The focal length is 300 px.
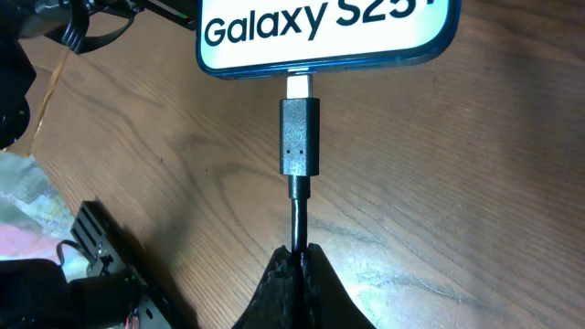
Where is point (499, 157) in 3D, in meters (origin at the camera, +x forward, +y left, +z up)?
(0.216, -0.154, 0.004)

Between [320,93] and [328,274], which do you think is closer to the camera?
[328,274]

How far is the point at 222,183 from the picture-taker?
35.5 centimetres

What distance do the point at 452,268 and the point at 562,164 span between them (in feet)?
0.334

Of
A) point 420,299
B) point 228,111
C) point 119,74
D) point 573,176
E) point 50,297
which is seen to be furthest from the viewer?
point 119,74

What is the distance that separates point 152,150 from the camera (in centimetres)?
43.9

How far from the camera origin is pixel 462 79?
238mm

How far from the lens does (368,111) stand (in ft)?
0.899

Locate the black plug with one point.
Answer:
[299,137]

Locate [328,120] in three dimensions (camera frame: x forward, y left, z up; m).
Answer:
(0.294, -0.039, 0.043)

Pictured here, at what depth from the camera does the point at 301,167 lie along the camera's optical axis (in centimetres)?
9.1

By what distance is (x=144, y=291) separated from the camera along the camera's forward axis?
355 mm

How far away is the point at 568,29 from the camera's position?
0.208m

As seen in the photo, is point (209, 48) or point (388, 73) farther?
point (388, 73)

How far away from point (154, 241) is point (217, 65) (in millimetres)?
378

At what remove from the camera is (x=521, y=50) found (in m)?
0.220

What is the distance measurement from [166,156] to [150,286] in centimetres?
17.0
